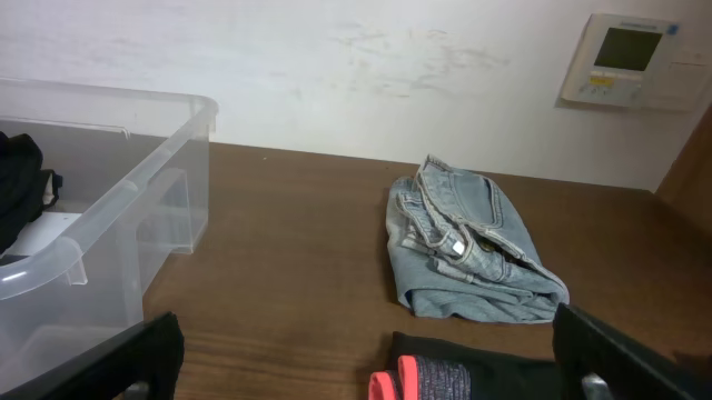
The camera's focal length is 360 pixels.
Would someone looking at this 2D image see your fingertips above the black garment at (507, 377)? Yes.
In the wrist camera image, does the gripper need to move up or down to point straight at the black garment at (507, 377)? Down.
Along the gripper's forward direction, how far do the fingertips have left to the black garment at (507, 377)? 10.3 cm.
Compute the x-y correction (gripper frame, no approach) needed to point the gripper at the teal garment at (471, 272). 11.4 cm to the right / 14.1 cm down.
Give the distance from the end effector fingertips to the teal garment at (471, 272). 28.4 cm.
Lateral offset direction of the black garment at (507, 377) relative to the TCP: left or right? Right.
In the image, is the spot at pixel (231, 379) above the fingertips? No.
